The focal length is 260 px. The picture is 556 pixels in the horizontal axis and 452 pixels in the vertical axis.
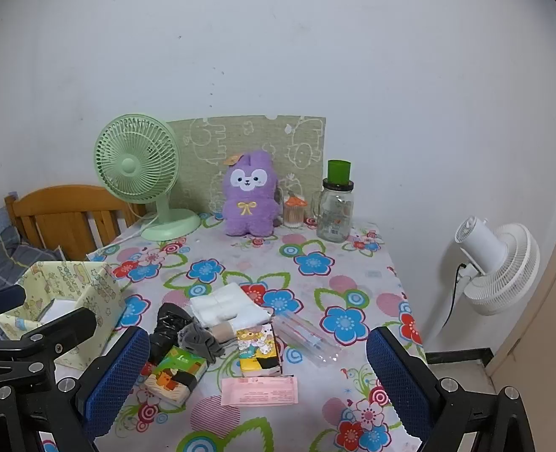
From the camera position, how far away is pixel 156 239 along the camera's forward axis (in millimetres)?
609

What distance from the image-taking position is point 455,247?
2.379ft

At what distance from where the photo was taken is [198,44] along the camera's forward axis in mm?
555

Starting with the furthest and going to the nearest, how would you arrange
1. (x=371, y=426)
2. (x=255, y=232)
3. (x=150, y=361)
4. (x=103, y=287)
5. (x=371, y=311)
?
(x=255, y=232)
(x=371, y=311)
(x=103, y=287)
(x=150, y=361)
(x=371, y=426)

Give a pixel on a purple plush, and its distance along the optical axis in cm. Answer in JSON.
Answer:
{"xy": [248, 195], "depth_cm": 60.9}

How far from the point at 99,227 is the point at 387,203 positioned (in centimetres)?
97.6

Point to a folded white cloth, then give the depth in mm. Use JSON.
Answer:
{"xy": [224, 305], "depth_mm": 372}

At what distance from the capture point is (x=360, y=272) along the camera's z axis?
496 millimetres

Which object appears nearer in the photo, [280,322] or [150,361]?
[150,361]

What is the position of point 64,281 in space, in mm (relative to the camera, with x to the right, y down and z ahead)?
(-383, 89, 345)

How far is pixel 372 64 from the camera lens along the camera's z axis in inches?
21.47

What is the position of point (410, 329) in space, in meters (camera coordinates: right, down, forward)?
(0.217, 0.158, 0.355)

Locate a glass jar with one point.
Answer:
(334, 214)

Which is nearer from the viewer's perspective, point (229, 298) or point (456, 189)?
point (229, 298)

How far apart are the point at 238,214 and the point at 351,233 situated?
0.29 meters

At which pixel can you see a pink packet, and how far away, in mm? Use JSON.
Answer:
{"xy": [260, 390], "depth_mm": 259}

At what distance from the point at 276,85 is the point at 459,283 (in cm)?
72.7

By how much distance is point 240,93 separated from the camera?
616 mm

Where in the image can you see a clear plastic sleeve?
(307, 339)

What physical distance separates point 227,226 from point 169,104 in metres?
0.39

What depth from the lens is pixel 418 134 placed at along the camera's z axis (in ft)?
1.99

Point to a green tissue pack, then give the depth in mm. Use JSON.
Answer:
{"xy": [176, 377], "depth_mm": 252}

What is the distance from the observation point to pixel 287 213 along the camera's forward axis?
0.66 m
